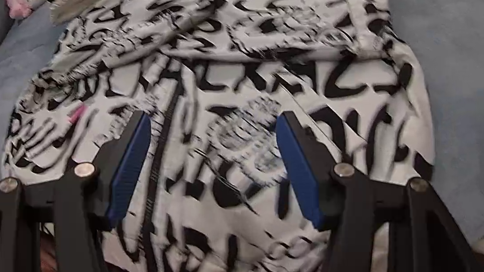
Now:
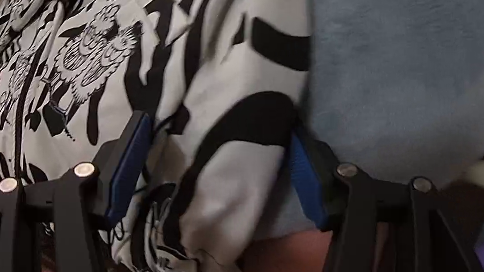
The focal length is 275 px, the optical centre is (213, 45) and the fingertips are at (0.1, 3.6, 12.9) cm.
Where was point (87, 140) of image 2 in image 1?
[276, 216]
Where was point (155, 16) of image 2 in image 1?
[326, 126]
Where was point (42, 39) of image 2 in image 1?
[166, 99]
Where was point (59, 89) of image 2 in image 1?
[222, 165]
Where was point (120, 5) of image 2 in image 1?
[279, 102]
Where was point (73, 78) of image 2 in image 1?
[236, 158]
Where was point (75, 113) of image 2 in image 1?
[258, 193]
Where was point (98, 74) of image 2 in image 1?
[277, 163]
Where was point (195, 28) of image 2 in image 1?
[368, 147]
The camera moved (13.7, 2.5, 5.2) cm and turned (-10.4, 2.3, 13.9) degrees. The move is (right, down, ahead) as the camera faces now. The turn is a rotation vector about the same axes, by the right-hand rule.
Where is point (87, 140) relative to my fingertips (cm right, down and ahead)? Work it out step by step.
Same point in image 1: (276, 216)
Lens distortion: too large to triangulate
Depth: about 14.0 cm
Right of the camera: about -7.2 cm
Down from the camera: about 5.5 cm
From the fingertips = (right, down, depth) - fingertips = (-7.2, 5.5, 14.0) - (0.1, 3.6, 12.9) = (-7.3, 1.9, 1.1) cm
Would the fingertips close on that exact spot? no
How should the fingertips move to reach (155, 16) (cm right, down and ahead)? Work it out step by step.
Same point in image 1: (326, 126)
Lens distortion: too large to triangulate
Depth: about 17.6 cm
Right of the camera = (x - centre x) * depth / focal length = (155 - 213) * 17.6 / 275 = -3.7 cm
Down from the camera = (y - centre y) * depth / focal length = (16 - 45) * 17.6 / 275 = -1.9 cm
From the fingertips = (right, down, depth) - fingertips = (-3.7, -1.9, 17.6) - (0.1, 3.6, 12.9) = (-3.8, -5.5, 4.7) cm
Would the fingertips close on that exact spot? no
